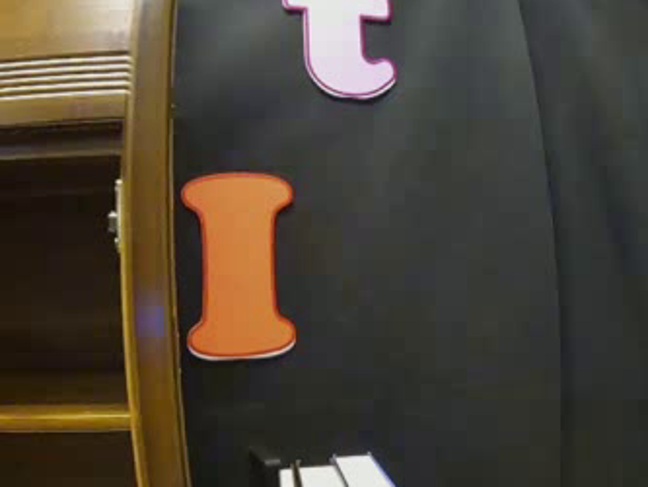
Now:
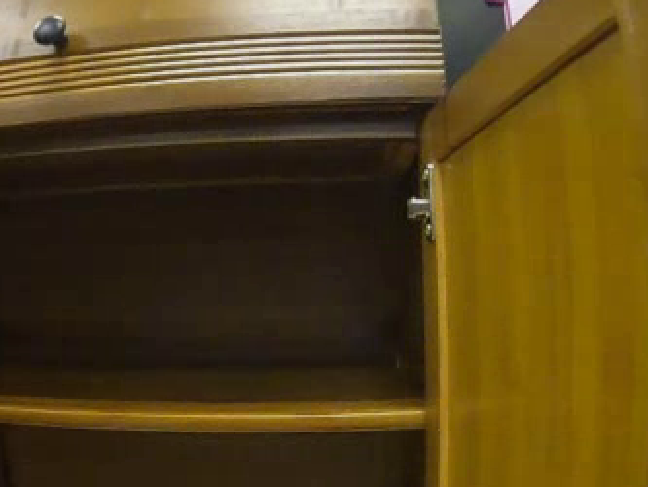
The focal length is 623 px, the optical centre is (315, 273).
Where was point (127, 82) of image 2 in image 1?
out of view
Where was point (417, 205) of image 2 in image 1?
[109, 219]
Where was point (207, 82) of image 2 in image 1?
out of view
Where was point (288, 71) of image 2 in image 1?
out of view
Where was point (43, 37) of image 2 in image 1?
out of view
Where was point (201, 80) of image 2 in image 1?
out of view
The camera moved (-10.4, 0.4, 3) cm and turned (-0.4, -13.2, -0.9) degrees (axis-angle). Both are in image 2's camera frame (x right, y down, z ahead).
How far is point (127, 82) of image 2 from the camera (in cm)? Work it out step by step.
Same point in image 1: out of view, so can't triangulate
Estimated depth ≈ 37.6 cm
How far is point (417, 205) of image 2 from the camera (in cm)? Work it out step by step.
Same point in image 1: (109, 219)
Lens distortion: too large to triangulate
Estimated depth ≈ 39.3 cm
